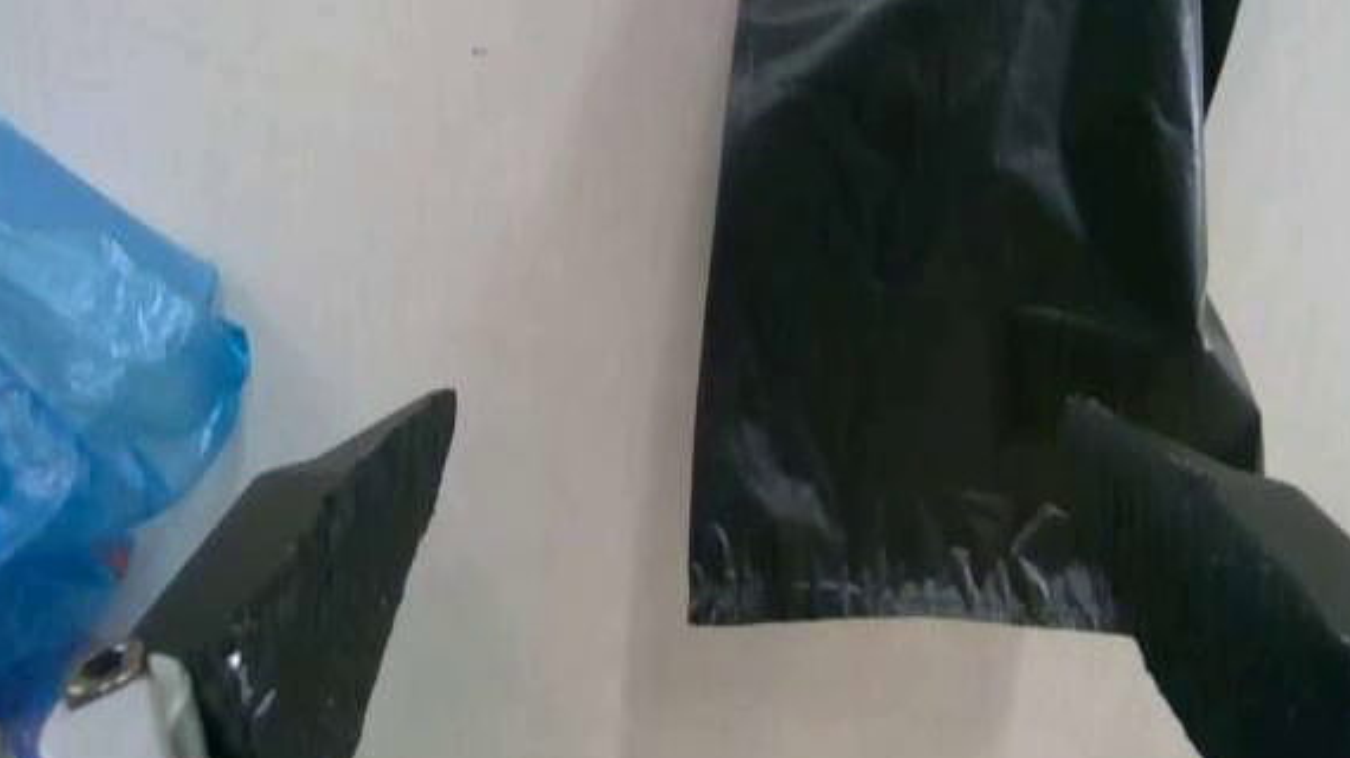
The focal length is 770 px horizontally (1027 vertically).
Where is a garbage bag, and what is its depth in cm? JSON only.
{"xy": [984, 41], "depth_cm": 33.6}
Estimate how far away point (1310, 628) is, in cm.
7.7
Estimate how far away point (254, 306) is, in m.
0.456
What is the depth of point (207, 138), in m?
0.423
